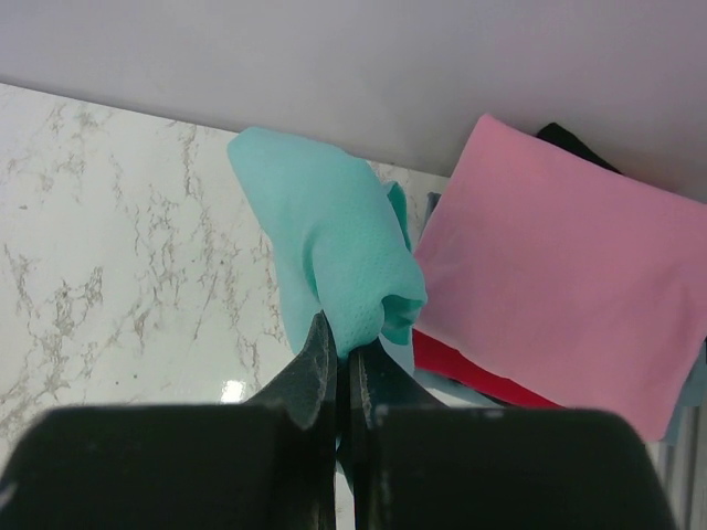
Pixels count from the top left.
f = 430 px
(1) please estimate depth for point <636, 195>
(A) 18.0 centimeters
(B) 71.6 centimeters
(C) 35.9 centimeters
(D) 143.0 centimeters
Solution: (C)
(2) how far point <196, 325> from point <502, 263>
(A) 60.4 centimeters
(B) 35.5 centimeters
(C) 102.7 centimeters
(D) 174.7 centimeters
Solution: (B)
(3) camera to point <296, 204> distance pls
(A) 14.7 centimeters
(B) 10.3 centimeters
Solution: (A)
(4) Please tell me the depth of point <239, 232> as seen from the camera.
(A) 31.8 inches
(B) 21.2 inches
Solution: (B)
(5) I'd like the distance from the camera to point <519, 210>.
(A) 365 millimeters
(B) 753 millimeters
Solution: (A)
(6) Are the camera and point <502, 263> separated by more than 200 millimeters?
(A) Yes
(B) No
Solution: (A)
